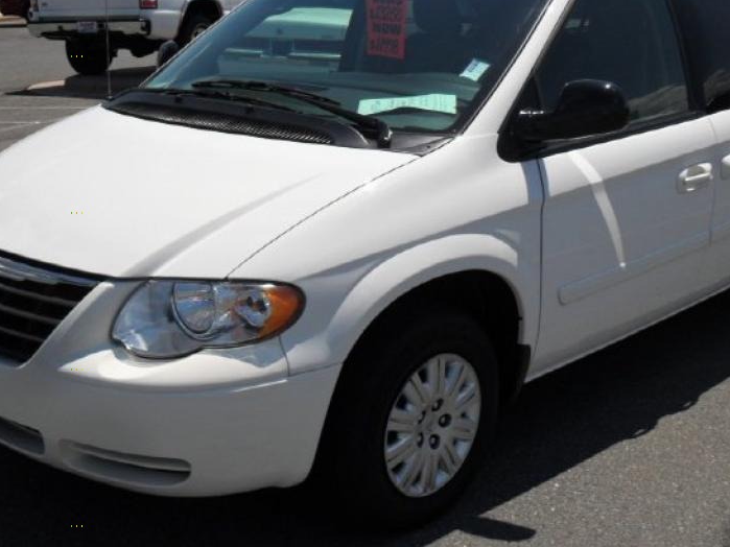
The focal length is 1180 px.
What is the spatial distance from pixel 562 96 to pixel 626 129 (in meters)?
0.55

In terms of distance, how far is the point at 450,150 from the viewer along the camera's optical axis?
3.68 m

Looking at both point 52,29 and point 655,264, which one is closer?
point 655,264

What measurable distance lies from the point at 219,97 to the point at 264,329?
1.34m

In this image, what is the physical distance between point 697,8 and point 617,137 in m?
0.91

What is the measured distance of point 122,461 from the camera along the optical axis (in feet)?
10.6

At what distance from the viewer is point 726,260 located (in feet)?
16.4

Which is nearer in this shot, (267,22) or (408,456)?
(408,456)

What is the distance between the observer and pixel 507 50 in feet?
13.1

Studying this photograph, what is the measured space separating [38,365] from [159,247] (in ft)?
1.49

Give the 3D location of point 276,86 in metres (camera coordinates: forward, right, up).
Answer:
(4.23, -0.32, 0.67)

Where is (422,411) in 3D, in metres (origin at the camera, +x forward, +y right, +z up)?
(3.63, 0.18, -0.42)

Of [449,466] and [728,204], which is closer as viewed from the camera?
[449,466]

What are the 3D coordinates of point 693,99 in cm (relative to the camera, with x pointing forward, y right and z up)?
(466, 131, 69)

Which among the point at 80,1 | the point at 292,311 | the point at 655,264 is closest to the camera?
the point at 292,311

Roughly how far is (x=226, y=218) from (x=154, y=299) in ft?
1.04

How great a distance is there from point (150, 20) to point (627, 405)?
497 inches

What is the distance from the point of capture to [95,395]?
313 cm

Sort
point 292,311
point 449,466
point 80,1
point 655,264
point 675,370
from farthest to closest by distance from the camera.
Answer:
point 80,1 > point 675,370 > point 655,264 > point 449,466 > point 292,311

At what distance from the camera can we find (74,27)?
15964mm

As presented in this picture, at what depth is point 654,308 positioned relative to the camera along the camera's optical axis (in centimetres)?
460

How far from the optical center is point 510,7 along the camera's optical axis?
4.15m

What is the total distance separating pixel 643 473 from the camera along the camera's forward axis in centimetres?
422
